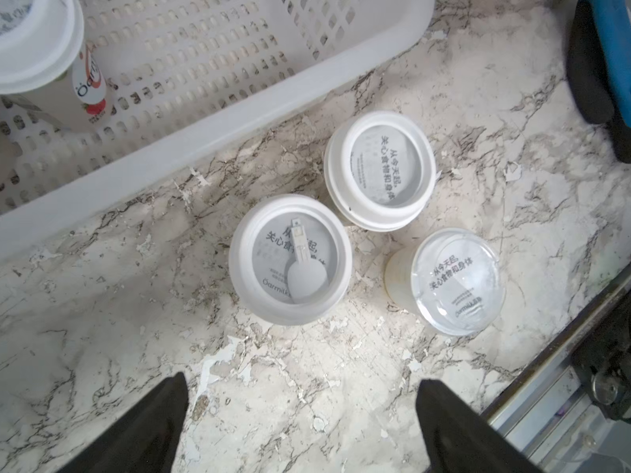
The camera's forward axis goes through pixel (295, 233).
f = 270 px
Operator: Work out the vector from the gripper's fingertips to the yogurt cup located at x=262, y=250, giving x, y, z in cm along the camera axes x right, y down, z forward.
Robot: [-2.1, -4.6, 4.9]
